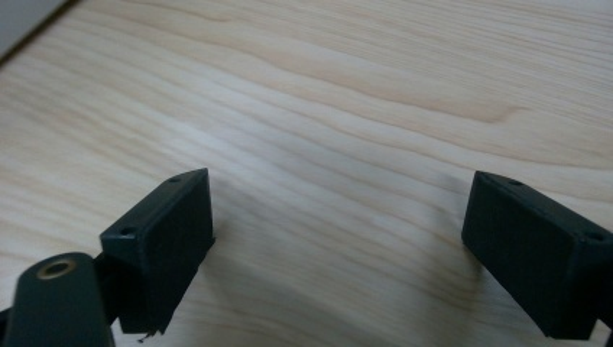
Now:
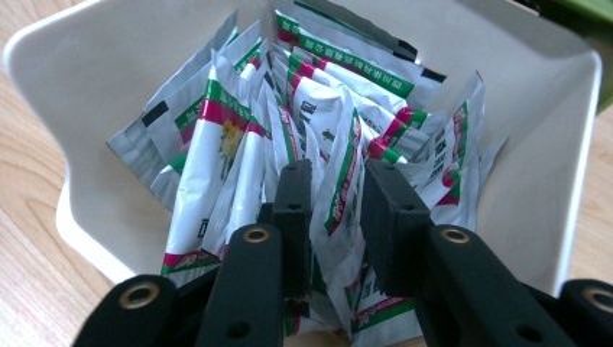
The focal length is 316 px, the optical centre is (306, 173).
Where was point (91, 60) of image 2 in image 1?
out of view
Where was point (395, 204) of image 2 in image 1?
on the gripper
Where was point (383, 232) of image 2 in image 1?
on the gripper
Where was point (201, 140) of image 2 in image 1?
out of view
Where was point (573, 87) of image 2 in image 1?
out of view
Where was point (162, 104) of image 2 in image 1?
out of view
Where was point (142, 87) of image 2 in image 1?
out of view
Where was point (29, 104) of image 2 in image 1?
out of view
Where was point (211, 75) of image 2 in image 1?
out of view
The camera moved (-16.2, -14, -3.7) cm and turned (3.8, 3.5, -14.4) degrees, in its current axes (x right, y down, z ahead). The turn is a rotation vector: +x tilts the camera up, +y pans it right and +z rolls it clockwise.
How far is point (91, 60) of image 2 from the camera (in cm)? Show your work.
Same point in image 1: out of view, so can't triangulate
Estimated depth ≈ 9.0 cm
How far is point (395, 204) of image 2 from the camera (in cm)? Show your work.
Same point in image 1: it moves with the camera, so can't triangulate
Estimated depth ≈ 7.5 cm
